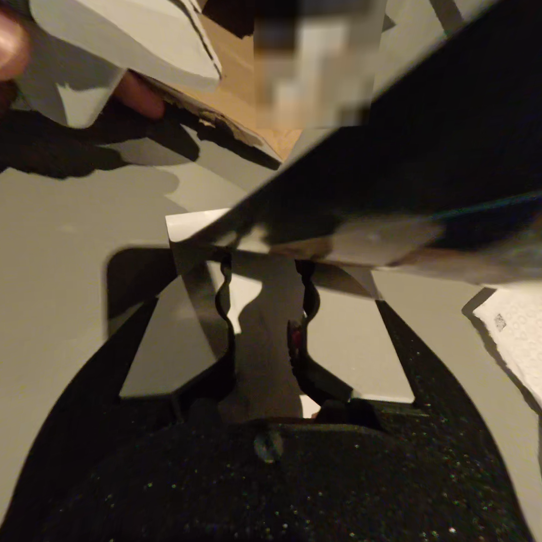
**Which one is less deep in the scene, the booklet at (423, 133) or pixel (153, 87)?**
The booklet at (423, 133) is nearer the lens.

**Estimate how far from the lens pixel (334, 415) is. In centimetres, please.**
Estimated at 6 cm.

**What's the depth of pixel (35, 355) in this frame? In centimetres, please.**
Roughly 12 cm from the viewpoint.

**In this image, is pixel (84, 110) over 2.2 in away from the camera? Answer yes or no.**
yes

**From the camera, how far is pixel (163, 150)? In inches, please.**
7 in.

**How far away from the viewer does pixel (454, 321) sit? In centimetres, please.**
Looks like 19 cm.

